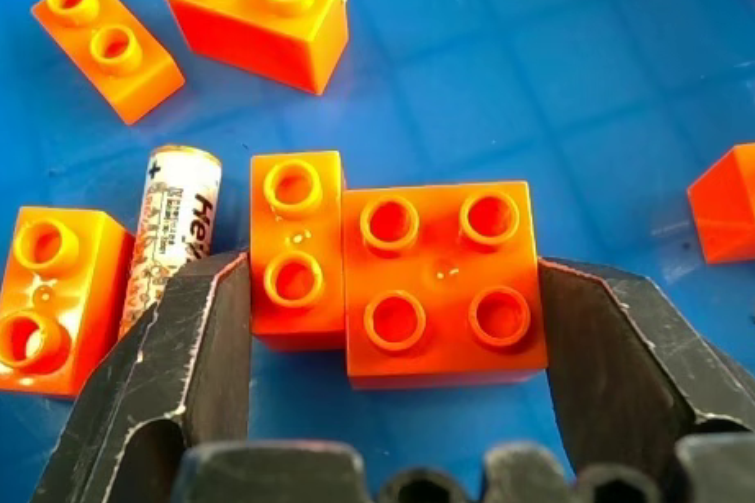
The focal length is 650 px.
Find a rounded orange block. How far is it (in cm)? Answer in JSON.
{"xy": [56, 320], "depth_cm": 10.3}
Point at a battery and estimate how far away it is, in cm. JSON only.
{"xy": [180, 194], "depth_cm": 11.4}
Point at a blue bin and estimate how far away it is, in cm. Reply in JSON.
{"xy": [580, 33], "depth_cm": 13.3}
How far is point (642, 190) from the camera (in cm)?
12.1
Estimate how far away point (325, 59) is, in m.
0.127
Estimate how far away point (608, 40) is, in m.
0.132
